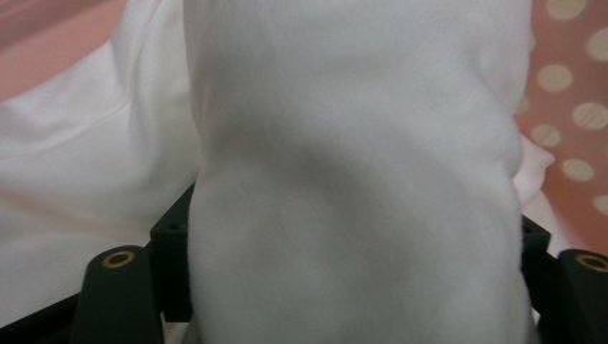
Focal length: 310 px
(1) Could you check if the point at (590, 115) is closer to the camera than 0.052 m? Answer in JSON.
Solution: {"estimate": false}
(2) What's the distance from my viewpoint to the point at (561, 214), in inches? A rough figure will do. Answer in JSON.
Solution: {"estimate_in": 4}
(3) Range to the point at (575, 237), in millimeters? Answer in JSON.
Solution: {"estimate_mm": 108}
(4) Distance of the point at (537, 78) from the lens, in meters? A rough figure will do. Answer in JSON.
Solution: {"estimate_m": 0.10}
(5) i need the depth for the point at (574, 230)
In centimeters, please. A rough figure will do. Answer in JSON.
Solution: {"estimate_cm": 11}
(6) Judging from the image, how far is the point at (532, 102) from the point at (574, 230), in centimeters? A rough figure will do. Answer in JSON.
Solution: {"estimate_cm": 5}
